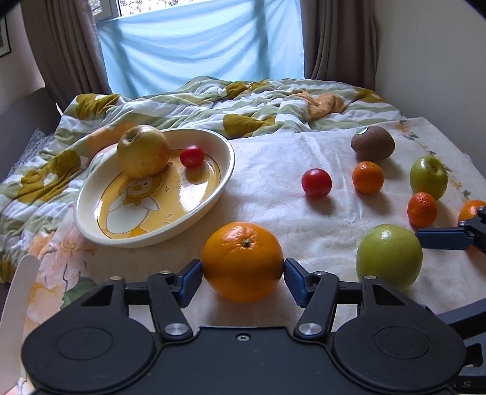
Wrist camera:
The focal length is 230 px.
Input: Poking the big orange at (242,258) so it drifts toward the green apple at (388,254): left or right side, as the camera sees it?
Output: Left.
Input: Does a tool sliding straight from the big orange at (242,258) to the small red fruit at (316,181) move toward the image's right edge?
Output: Yes.
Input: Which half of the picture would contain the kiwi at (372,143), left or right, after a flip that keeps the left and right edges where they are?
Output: Right.
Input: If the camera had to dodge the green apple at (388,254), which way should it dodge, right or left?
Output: Left.
